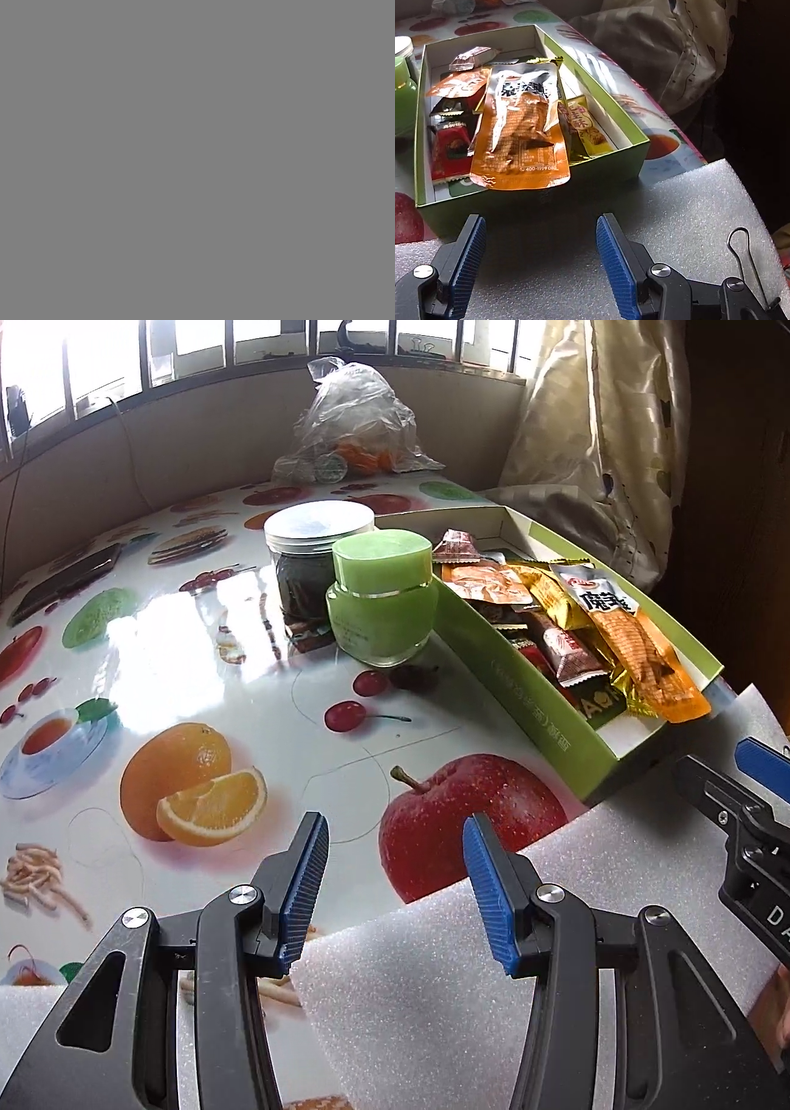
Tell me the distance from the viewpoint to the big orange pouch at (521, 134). 6.0 inches.
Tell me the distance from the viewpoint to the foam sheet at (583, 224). 6.3 inches.
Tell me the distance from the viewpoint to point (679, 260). 5.7 inches.
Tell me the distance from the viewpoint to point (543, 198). 6.1 inches.
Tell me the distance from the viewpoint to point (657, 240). 6.1 inches.
